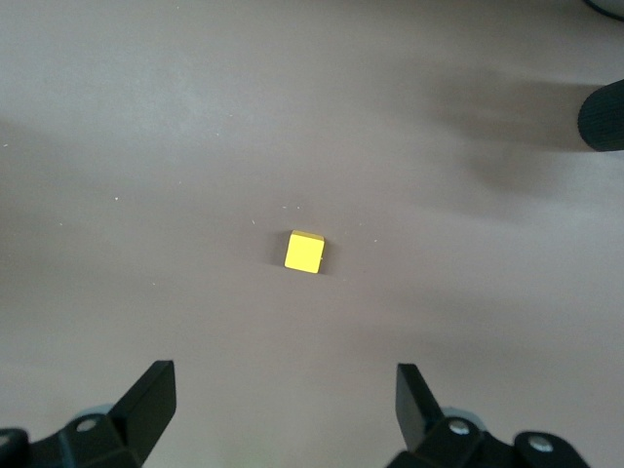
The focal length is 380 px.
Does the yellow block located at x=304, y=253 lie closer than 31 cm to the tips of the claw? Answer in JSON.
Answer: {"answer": false}
